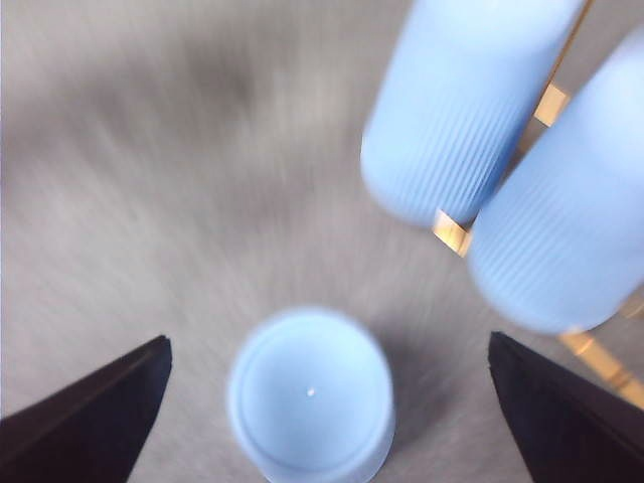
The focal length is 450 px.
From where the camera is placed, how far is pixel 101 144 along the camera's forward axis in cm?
33.0

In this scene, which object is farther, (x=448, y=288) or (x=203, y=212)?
(x=203, y=212)

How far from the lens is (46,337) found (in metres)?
0.275

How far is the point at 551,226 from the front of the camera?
18.2 cm

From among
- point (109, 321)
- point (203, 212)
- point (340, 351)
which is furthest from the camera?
point (203, 212)

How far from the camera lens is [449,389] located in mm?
260

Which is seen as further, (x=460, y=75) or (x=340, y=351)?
(x=460, y=75)

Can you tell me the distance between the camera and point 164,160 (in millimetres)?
324

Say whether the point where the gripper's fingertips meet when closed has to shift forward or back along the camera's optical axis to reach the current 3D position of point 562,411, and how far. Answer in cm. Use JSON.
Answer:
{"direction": "back", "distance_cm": 3.4}

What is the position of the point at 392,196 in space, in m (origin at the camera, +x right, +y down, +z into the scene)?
(0.035, -0.024, 0.253)

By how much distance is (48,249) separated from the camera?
0.977ft

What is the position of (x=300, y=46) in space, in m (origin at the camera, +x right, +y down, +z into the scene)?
(-0.024, -0.155, 0.364)

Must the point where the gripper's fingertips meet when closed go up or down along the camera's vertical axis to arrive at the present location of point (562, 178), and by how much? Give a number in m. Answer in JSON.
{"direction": "up", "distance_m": 0.052}

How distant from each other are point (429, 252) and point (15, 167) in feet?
0.967

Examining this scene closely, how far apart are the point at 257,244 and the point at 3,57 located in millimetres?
270

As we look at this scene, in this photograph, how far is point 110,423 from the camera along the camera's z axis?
0.094 metres

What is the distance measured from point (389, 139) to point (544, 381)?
0.159 m

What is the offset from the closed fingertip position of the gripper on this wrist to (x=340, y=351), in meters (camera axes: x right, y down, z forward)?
(0.003, 0.010, 0.036)

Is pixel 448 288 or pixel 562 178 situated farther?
pixel 448 288

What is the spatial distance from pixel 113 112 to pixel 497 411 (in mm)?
331

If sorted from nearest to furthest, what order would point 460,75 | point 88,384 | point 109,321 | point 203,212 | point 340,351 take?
point 88,384
point 340,351
point 460,75
point 109,321
point 203,212

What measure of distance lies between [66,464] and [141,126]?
0.297 m

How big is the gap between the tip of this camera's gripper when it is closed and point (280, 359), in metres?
0.042

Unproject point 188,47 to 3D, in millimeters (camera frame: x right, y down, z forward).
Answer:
(-113, -154, 365)

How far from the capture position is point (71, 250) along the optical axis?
0.297m

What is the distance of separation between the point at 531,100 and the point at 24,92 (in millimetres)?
361

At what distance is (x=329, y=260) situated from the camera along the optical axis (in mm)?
293
